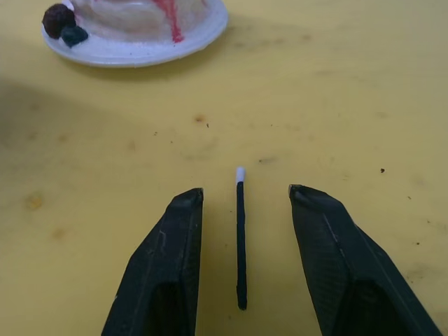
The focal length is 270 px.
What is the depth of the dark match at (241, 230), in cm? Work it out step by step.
Physical span: about 5.6 cm
Opposite edges: (241, 166), (242, 309)
Apparent span = sqrt((242 - 241)^2 + (309 - 166)^2) = 143 px
Depth = focal length * physical span / apparent span = 270 * 5.6 / 143 = 10.6 cm
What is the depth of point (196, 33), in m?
0.167
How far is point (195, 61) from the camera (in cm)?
17.2
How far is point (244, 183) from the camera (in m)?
0.115
